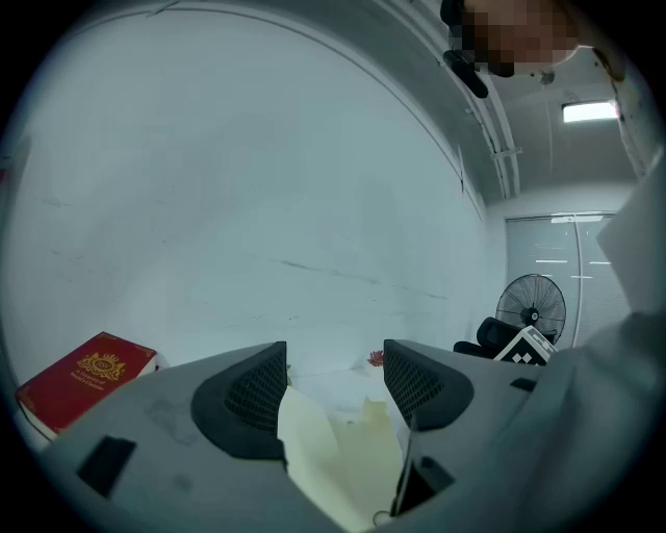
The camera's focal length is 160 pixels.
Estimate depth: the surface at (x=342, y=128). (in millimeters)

439 millimeters

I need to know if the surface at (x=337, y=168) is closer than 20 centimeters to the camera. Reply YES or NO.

NO

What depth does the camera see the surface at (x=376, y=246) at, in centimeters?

52 centimeters

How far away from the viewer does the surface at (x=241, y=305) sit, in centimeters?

31 centimeters

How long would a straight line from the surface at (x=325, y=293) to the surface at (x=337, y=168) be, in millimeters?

374 millimeters

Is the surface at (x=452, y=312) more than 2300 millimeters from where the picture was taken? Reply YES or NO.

NO

